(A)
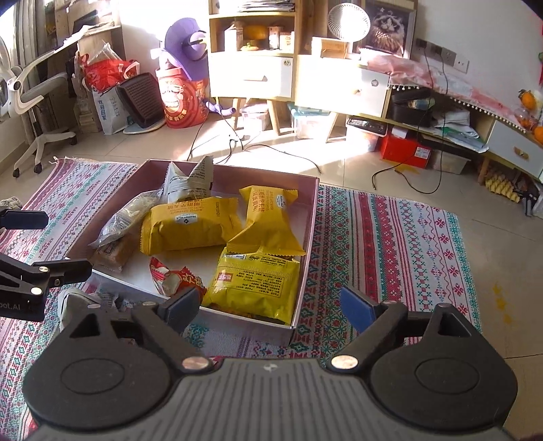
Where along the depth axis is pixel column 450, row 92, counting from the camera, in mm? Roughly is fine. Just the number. 715
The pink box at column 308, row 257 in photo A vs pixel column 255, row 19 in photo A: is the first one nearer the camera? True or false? true
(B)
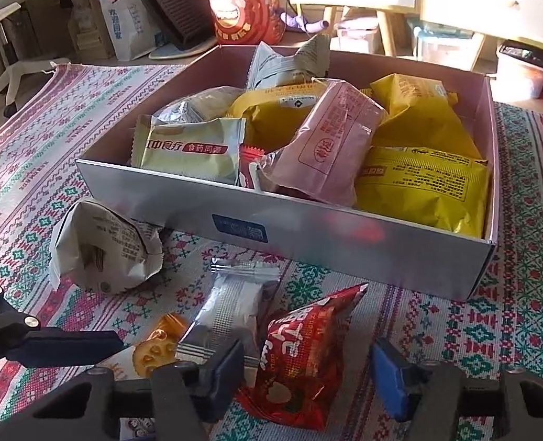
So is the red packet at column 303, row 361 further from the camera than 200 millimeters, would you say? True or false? false
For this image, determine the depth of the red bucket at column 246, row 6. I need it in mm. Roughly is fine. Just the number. 1185
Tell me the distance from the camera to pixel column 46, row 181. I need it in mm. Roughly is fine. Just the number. 313
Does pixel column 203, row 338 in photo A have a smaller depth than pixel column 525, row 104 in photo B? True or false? true
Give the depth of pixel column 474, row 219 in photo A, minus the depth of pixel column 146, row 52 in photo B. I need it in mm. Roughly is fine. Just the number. -642
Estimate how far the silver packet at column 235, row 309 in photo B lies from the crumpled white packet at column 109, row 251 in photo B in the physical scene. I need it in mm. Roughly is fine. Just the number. 80
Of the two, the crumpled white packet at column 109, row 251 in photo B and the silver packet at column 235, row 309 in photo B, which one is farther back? crumpled white packet
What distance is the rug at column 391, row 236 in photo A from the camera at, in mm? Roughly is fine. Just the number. 298
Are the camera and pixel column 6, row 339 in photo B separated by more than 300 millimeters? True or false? false
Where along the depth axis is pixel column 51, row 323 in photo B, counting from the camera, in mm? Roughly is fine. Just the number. 205
